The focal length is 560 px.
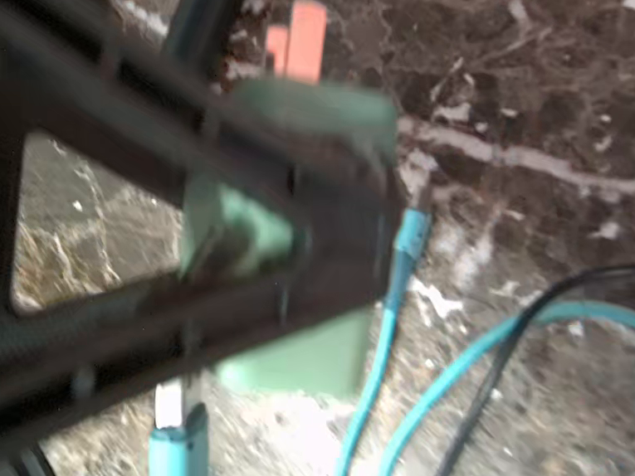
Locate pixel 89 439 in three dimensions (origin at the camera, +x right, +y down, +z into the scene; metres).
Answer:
(-0.107, 0.089, 0.243)

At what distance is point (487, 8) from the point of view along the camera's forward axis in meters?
0.20

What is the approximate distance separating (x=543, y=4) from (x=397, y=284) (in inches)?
3.56

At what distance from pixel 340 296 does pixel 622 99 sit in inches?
5.41

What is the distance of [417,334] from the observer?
0.648ft

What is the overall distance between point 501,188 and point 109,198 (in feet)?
0.53

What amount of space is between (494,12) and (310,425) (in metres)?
0.14

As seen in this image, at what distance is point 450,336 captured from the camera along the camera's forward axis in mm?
194

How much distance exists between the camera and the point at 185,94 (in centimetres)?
6.4

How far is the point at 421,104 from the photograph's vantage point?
204 millimetres

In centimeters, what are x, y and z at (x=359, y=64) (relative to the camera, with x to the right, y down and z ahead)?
(1.3, -5.8, 21.3)

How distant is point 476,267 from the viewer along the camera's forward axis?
193 mm

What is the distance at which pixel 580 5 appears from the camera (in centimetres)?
19.0

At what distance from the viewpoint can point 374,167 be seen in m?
0.09

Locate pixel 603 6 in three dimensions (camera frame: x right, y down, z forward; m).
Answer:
(0.078, -0.062, 0.188)

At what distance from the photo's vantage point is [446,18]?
20.3cm

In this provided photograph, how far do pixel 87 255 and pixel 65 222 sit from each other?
2.3 centimetres
